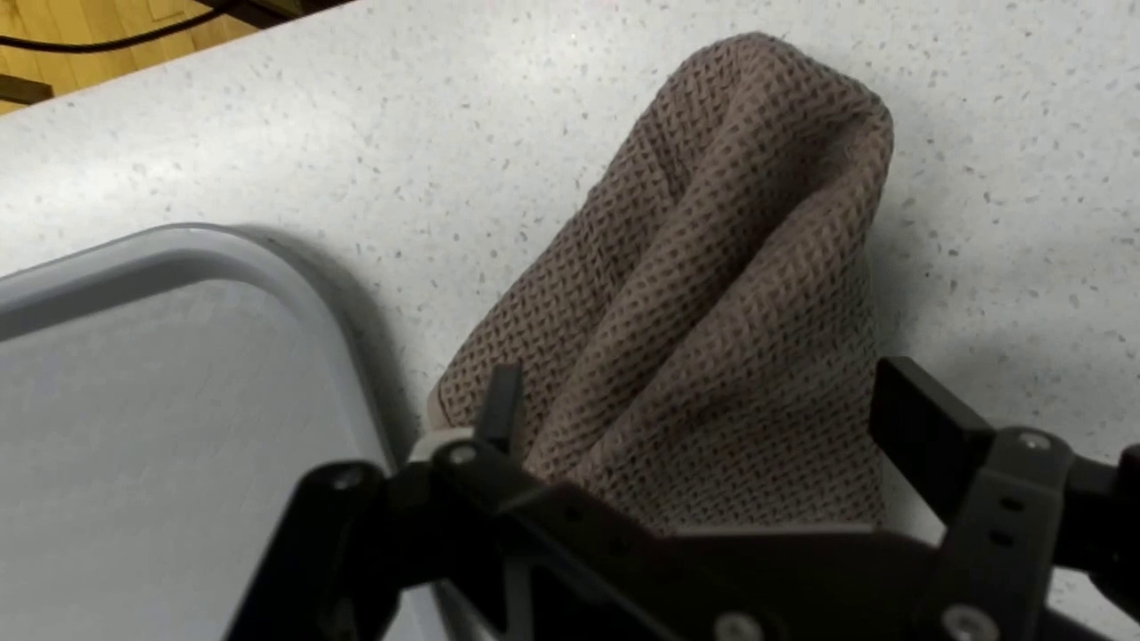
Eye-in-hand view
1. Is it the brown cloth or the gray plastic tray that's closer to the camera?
the brown cloth
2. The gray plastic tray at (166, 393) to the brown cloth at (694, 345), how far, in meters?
0.201 m
